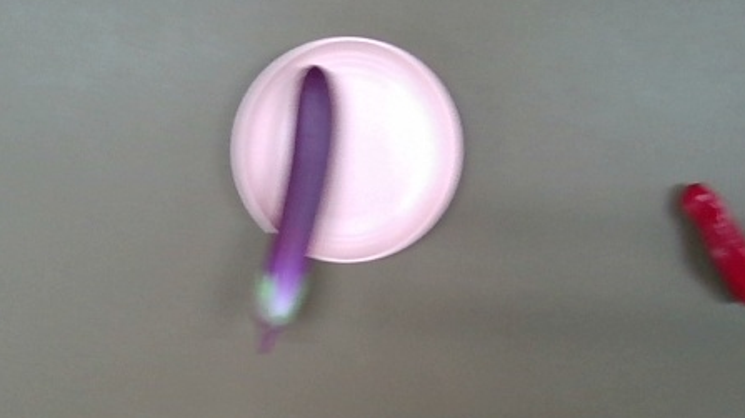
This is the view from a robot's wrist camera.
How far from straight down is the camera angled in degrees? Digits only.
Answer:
8
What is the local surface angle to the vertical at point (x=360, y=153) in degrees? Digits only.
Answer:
89
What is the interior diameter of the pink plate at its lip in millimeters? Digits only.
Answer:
188
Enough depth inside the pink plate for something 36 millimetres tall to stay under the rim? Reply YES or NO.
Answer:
NO.
